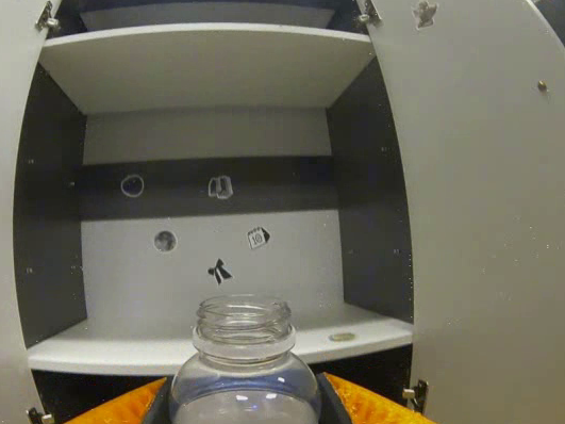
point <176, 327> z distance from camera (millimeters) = 470
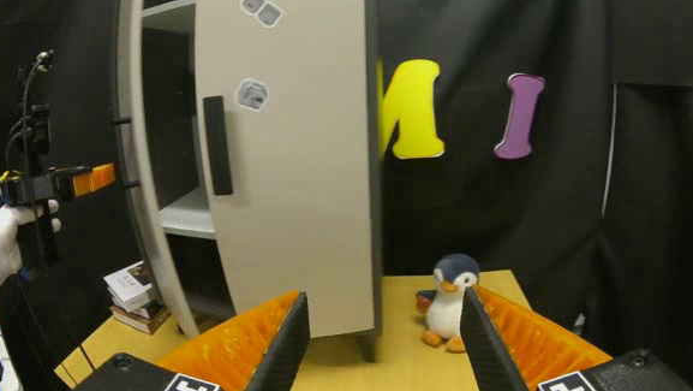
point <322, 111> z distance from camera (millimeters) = 514
